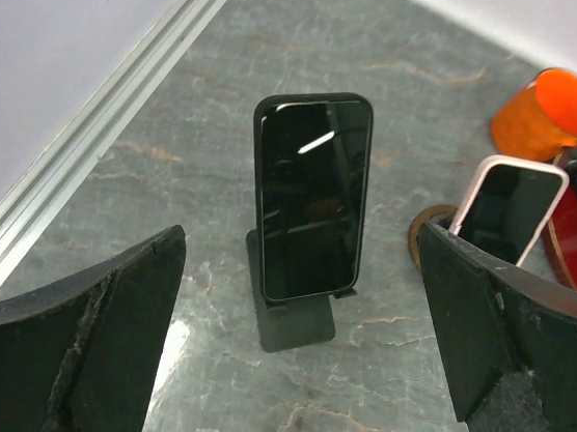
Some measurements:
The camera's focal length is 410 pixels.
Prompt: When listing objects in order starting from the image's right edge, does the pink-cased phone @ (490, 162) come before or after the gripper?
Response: Before.

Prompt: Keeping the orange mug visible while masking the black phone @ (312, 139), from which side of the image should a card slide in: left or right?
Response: Left.

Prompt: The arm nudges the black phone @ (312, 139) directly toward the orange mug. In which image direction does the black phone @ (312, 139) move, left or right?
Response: Right.

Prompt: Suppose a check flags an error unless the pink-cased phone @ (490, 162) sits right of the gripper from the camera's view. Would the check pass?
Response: Yes.

